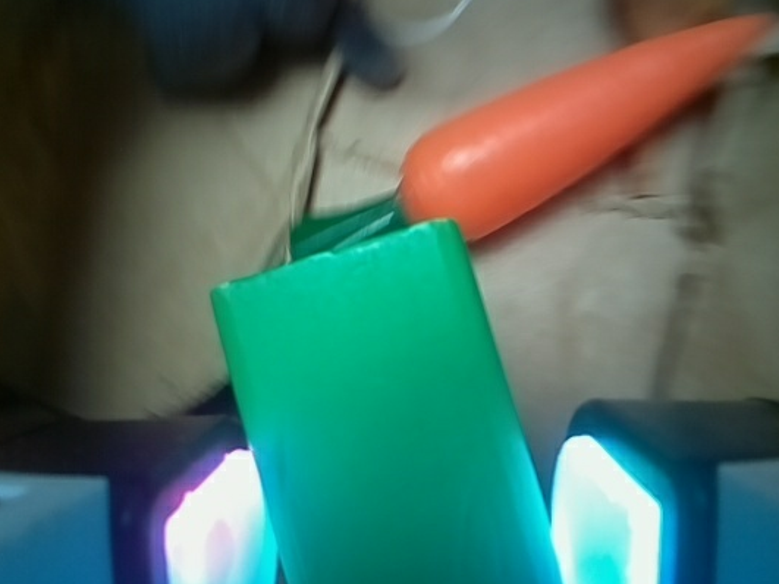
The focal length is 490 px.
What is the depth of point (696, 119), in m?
0.13
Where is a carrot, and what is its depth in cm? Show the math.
Pixel: (503, 157)
Edge pixels: (404, 209), (772, 25)
Span in the image = √((772 − 404)² + (209 − 25)²) = 411 px
Physical span ≈ 10.1 cm
Depth = focal length × physical span ÷ span in the image = 490 × 10.1 ÷ 411 = 12.0 cm
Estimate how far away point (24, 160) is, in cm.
14.9
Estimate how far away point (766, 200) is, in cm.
12.5
